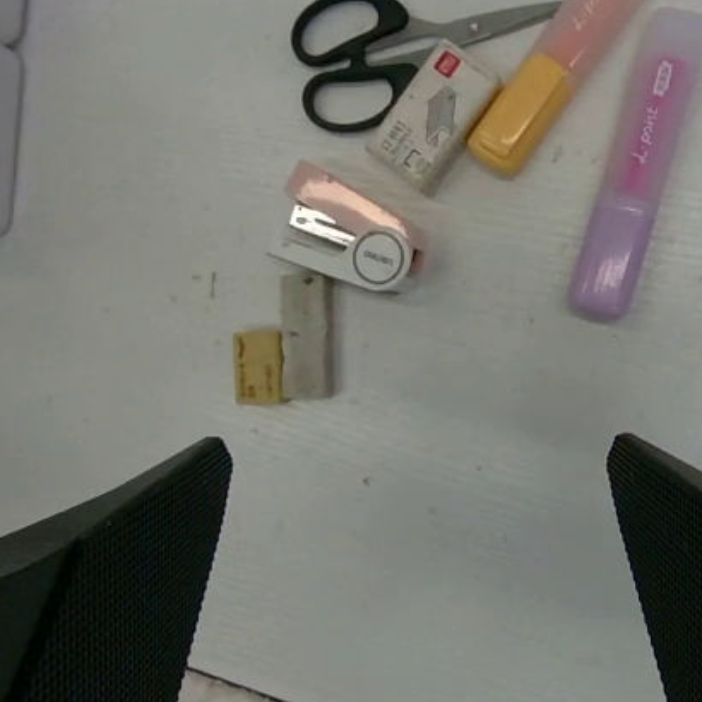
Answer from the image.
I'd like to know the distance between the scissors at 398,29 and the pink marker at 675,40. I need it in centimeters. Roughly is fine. 11 cm
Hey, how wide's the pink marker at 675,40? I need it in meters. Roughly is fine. 0.02 m
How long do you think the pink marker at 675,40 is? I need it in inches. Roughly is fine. 5 in
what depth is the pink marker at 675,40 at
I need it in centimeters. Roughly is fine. 26 cm
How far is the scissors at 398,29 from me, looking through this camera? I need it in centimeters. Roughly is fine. 28 cm
